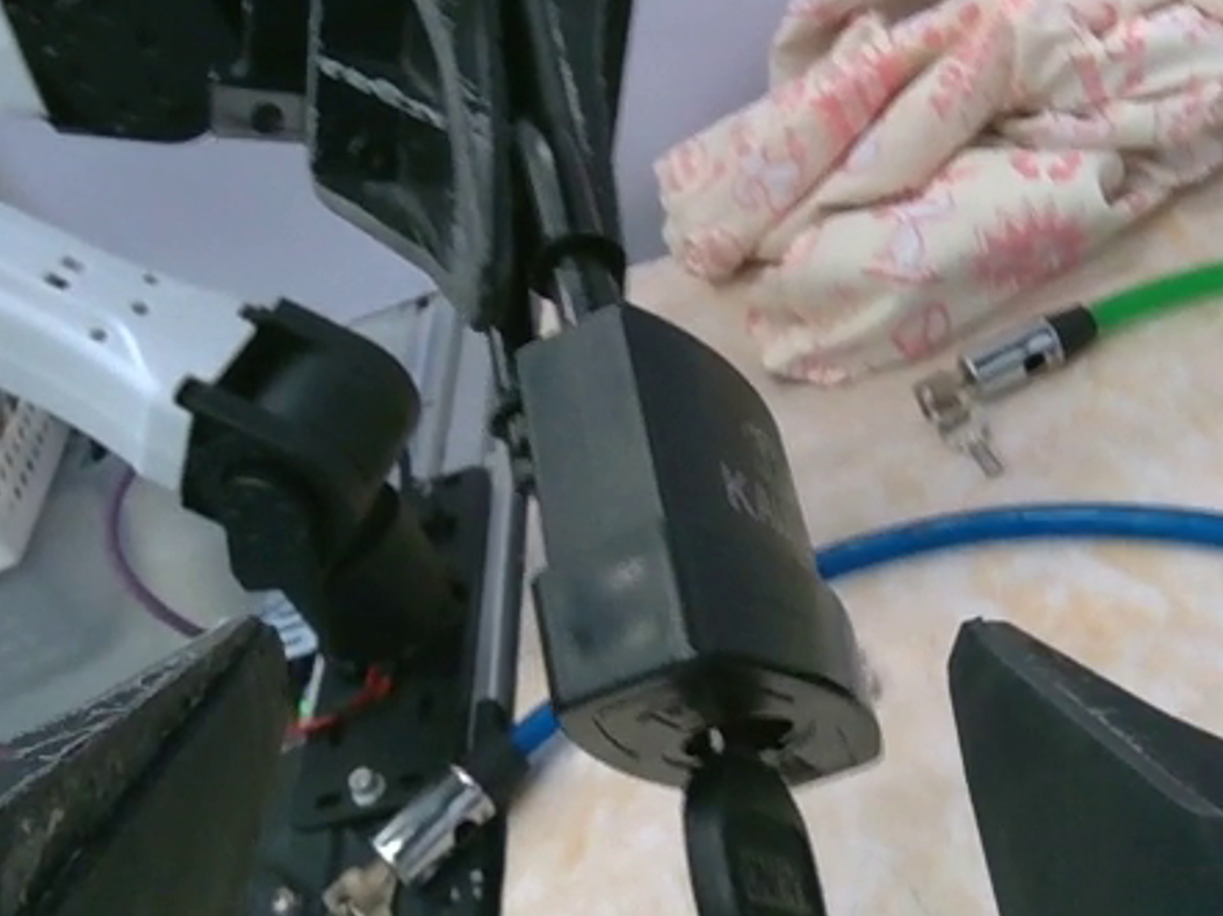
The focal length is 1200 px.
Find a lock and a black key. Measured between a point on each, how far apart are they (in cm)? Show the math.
Lock: pixel (679, 529), depth ≈ 12.9 cm
Black key: pixel (756, 873), depth ≈ 12.7 cm
Gap in the image plane ≈ 3.7 cm
Depth gap = 12.9 - 12.7 = 0.2 cm
Total distance = √(gap in the image plane² + depth gap²) = √(3.7² + 0.2²) = 3.7 cm
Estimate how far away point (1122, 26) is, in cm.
54.1
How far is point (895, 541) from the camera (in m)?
0.462
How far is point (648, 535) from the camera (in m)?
0.129
